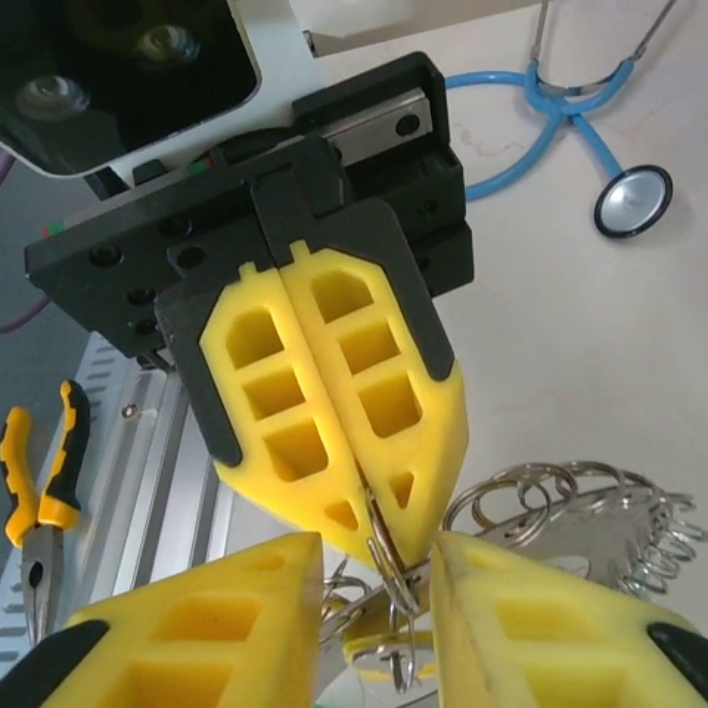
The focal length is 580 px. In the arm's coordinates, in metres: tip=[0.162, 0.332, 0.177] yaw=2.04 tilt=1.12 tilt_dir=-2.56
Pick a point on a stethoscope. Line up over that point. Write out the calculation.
Stethoscope: at (634, 198)
Where the gripper would land: (387, 576)
Error right in the picture ≈ 0.118 m
Error up in the picture ≈ 0.237 m
Picture right, in the arm's axes = (cos(yaw), sin(yaw)) = (cos(2.04), sin(2.04)) = (-0.452, 0.892)
Picture up, in the arm's axes = (-sin(yaw), cos(yaw)) = (-0.892, -0.452)
Move = error right × picture right + error up × picture up = 0.118 × (-0.452, 0.892) + 0.237 × (-0.892, -0.452) = (-0.265, -0.002) m
Goal = tip + move = (0.162, 0.332) + (-0.265, -0.002) = (-0.103, 0.330) m
Length of the move = √((-0.265)² + (-0.002)²) = 0.265 m
Lined up before the move (within 0.02 m)? 0.265 ≥ 0.02, so no
